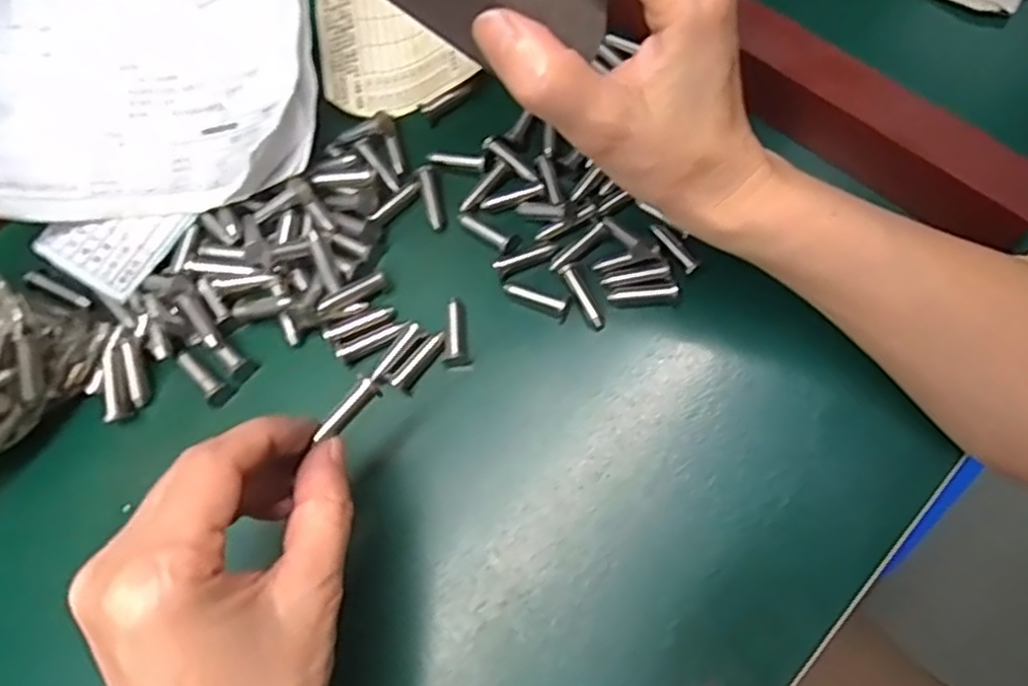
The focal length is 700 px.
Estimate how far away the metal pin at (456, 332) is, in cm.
30.8
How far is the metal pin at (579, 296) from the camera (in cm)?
30.8
